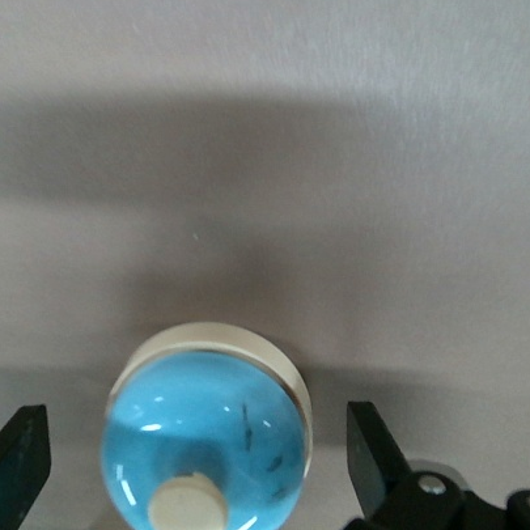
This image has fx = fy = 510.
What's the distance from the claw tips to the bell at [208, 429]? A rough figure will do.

roughly 37 mm

